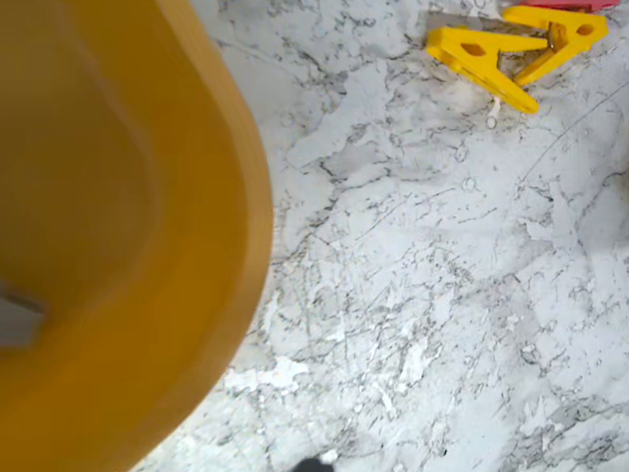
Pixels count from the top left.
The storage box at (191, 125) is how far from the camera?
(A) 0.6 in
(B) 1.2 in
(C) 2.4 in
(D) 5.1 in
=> D
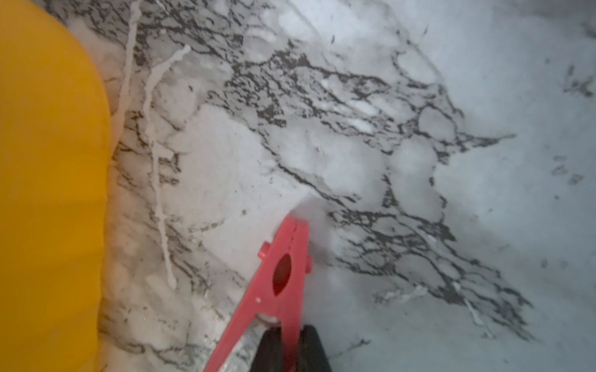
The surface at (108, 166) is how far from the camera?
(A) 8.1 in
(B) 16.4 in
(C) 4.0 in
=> C
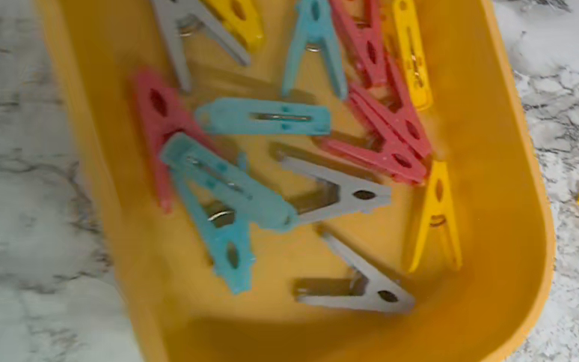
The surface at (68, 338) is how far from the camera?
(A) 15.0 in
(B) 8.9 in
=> B
